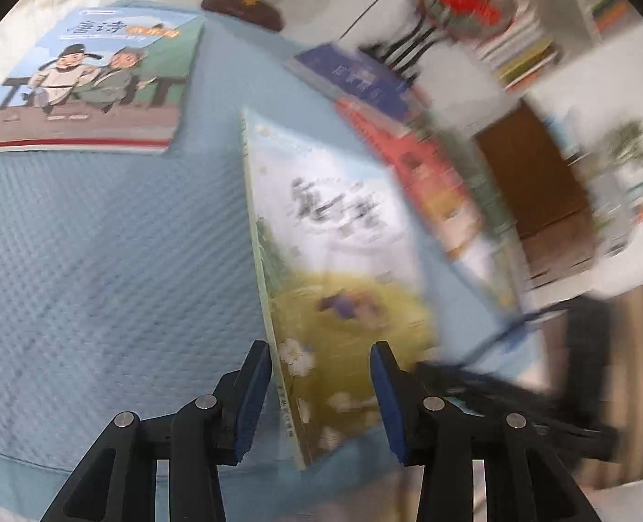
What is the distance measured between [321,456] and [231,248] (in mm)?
132

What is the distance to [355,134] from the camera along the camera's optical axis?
0.920 feet

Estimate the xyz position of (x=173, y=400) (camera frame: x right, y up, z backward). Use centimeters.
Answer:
(-6.9, -6.5, -10.9)

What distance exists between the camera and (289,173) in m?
0.20

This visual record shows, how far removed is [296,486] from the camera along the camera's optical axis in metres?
0.12

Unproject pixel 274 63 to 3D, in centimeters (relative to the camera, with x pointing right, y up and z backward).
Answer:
(-5.1, 21.7, -25.4)

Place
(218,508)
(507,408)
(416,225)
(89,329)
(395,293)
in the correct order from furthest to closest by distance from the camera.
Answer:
(416,225) → (395,293) → (507,408) → (89,329) → (218,508)

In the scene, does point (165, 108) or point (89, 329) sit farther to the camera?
point (165, 108)

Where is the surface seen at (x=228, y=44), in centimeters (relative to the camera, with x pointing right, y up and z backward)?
(-9.6, 23.0, -22.4)

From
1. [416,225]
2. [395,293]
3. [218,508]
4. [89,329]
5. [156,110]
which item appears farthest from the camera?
[416,225]

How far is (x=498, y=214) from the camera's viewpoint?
425 millimetres

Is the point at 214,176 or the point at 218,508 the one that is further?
the point at 214,176

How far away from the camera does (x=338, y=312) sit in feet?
0.58

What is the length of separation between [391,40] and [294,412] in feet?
2.15

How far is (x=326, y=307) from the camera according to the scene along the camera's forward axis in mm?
173

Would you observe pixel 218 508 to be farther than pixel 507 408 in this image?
No

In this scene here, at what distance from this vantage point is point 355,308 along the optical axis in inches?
7.33

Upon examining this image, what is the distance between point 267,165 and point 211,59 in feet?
0.46

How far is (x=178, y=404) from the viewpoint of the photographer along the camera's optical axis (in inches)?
4.31

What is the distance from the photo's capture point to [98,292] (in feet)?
0.34

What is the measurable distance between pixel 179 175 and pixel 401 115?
0.997ft

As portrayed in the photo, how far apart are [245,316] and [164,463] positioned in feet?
0.29

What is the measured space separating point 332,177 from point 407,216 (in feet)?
0.30
